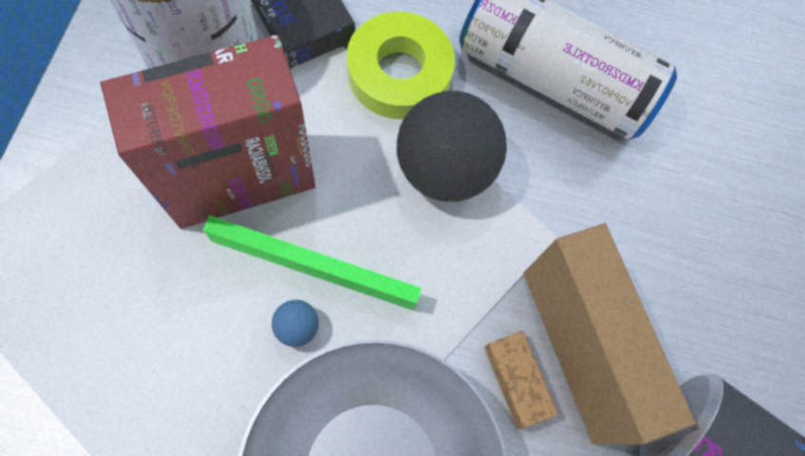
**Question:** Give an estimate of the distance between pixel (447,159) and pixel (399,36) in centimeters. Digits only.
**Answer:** 12

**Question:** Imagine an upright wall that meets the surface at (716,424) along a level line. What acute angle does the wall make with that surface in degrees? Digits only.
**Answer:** 88

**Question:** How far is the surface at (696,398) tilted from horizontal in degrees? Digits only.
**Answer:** 90

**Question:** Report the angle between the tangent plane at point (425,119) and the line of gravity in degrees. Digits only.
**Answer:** 55

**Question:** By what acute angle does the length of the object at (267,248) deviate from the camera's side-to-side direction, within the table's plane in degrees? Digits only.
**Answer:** 18

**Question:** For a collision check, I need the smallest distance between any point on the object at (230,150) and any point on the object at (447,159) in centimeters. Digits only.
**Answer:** 5

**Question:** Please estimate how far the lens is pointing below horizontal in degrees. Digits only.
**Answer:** 72

